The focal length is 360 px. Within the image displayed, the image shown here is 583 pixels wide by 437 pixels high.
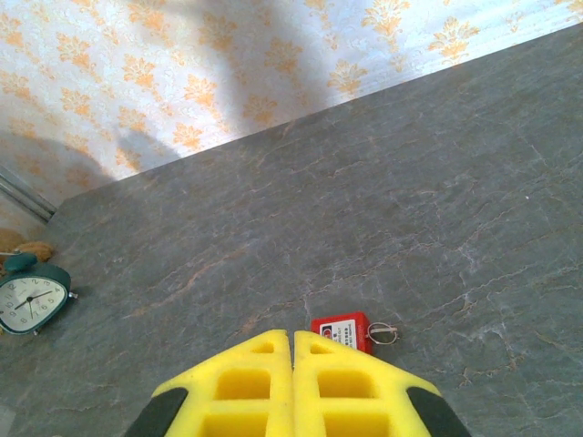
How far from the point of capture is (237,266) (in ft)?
1.33

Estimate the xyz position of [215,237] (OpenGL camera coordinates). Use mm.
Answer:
(-102, -28, -457)

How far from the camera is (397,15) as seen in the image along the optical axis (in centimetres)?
44.2

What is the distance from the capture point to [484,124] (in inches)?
15.14

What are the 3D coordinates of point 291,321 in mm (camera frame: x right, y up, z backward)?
(-3, -98, -328)

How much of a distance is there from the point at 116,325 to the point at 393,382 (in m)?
0.45

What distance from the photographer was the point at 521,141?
34.9cm

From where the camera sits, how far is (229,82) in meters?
0.53

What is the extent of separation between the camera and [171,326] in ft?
1.28

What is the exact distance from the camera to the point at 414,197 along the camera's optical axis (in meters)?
0.36

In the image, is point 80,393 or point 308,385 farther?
point 80,393

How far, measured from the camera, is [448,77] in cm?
46.6

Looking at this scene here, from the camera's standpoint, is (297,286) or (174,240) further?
(174,240)

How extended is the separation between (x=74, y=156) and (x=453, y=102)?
2.169 ft

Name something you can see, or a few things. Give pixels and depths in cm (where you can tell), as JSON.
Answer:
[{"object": "small metal ring", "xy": [383, 334]}, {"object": "clock", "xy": [32, 297], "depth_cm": 46.8}]

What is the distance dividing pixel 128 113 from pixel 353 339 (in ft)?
1.73

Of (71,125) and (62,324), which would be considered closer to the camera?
(62,324)

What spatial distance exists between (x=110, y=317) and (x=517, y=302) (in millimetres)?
440
